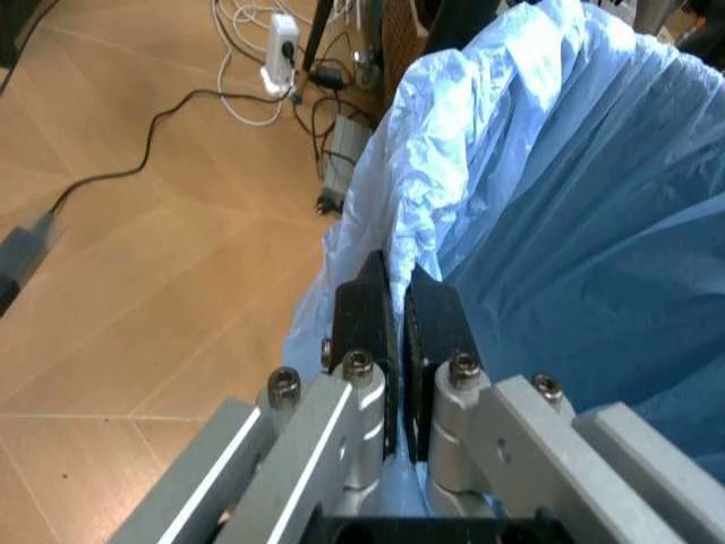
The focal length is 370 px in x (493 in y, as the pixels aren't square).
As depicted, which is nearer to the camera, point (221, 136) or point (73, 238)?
point (73, 238)

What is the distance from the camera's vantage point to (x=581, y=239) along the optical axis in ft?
0.614

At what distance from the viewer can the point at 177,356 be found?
2.263 feet

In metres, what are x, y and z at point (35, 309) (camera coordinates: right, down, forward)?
(-0.579, 0.047, 0.643)

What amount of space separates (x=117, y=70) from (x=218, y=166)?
0.339 meters

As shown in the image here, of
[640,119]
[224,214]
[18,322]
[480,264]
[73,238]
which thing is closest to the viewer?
[640,119]

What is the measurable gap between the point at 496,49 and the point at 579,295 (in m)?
0.130

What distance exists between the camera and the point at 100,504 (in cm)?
55.6

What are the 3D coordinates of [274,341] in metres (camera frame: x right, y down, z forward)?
(-0.182, 0.106, 0.769)

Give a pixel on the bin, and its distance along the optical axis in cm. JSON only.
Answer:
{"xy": [566, 228], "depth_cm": 18.5}

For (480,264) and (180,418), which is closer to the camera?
(480,264)

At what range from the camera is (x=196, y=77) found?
1036 mm

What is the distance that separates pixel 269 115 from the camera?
3.509 feet

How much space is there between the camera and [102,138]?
0.842 meters

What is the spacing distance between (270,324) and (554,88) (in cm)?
71.5

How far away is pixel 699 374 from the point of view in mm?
184

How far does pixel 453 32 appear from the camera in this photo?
0.322 metres

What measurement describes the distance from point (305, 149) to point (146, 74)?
446 millimetres
